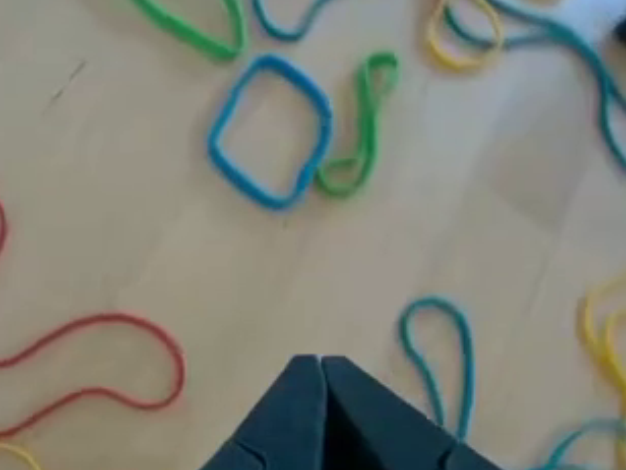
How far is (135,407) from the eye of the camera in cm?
21.8

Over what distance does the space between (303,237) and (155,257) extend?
60 millimetres

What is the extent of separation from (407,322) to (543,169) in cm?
10.6

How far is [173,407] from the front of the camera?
0.223 meters

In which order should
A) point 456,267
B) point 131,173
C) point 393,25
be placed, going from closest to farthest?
point 131,173 < point 456,267 < point 393,25

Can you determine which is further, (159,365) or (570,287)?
(570,287)

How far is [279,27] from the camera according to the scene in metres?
0.295

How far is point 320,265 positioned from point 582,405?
0.401 ft

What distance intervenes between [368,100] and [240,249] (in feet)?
0.303

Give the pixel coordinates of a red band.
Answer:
(5, 363)

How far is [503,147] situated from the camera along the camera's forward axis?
312mm

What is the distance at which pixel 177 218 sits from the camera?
0.248 m

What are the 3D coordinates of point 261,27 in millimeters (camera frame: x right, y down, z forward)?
(-24, -91, 293)

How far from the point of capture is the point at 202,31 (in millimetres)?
282

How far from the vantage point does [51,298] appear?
222 millimetres

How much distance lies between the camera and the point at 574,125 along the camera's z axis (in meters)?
0.332

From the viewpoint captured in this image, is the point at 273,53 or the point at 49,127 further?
the point at 273,53

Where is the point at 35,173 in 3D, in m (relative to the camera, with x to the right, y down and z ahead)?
(-0.103, -0.023, 0.236)
